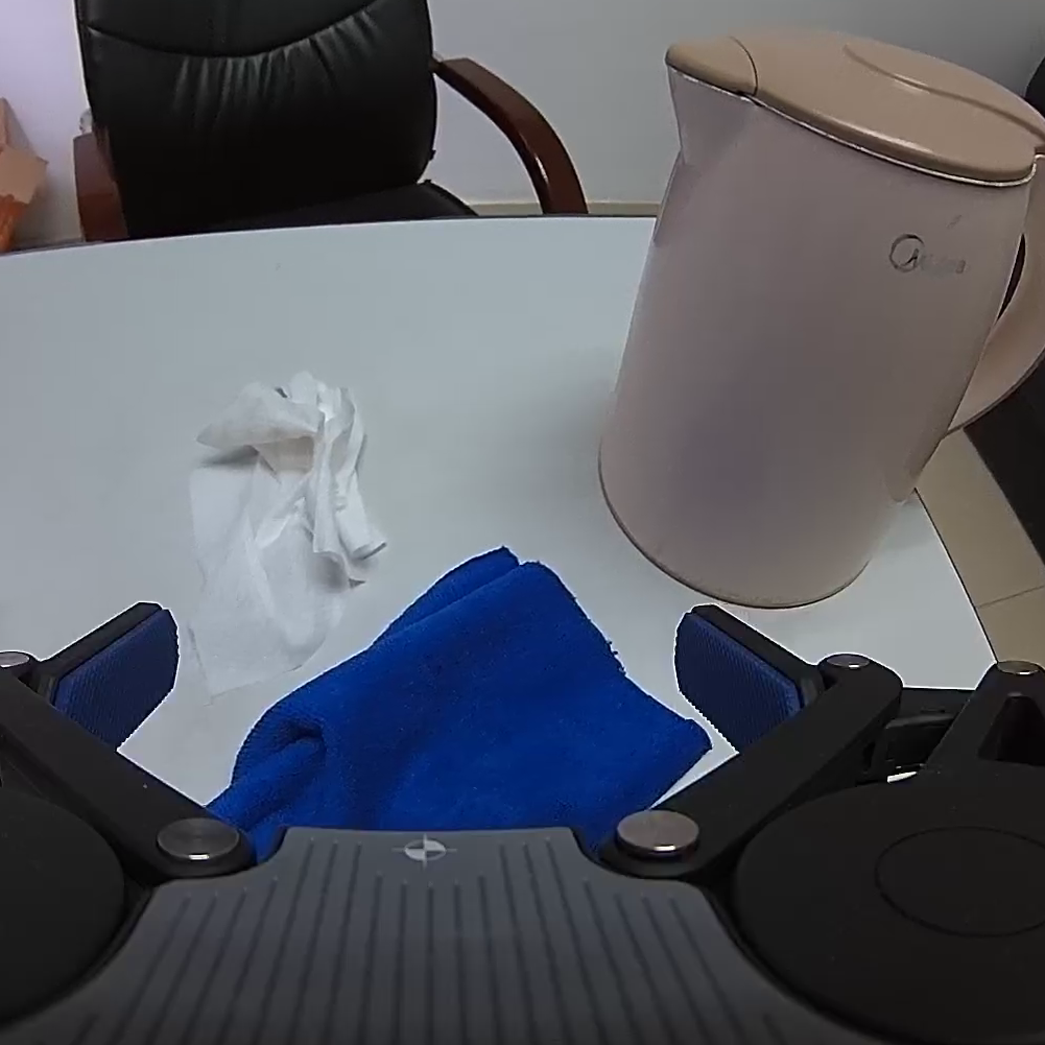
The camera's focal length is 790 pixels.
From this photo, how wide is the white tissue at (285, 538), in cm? about 8.4 cm
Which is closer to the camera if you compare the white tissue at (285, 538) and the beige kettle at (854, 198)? the beige kettle
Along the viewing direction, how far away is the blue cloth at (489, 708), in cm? about 29.1 cm
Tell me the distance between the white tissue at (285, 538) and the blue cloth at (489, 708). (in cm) about 12.3 cm
